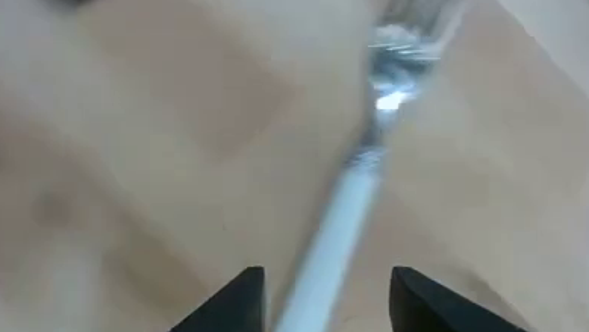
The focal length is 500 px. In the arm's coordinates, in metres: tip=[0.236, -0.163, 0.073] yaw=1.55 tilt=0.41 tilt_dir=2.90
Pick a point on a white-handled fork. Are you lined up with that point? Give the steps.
White-handled fork: at (350, 228)
Spot straight below the gripper: (300, 269)
Offset right in the picture ≈ 0.020 m
Offset up in the picture ≈ 0.015 m
Picture right, in the arm's axes = (cos(yaw), sin(yaw)) = (cos(1.55), sin(1.55)) = (0.021, 1.000)
Picture up, in the arm's axes = (-sin(yaw), cos(yaw)) = (-1.000, 0.021)
Move = offset right × picture right + offset up × picture up = 0.020 × (0.021, 1.000) + 0.015 × (-1.000, 0.021) = (-0.015, 0.020) m
New position = tip + move = (0.236, -0.163) + (-0.015, 0.020) = (0.221, -0.143) m
Distance to move = √((-0.015)² + 0.020²) = 0.025 m
Lined up (within 0.02 m)? 0.025 ≥ 0.02, so no
